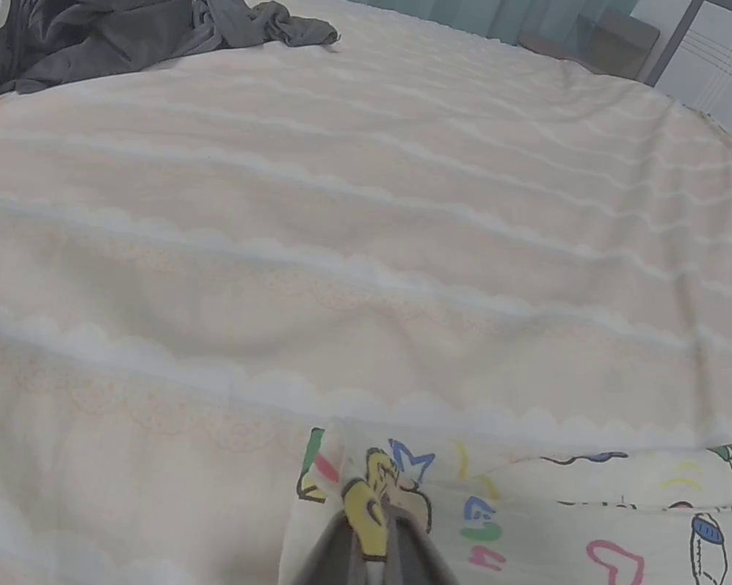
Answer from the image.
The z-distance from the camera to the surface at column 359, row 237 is 0.216 m.
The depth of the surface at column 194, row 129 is 0.260 m.
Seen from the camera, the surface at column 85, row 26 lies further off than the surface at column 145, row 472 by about 0.164 m.
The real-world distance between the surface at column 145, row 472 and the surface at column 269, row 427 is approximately 0.047 m.
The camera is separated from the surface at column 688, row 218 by 0.356 m.
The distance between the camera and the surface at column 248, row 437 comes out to 0.129 m.
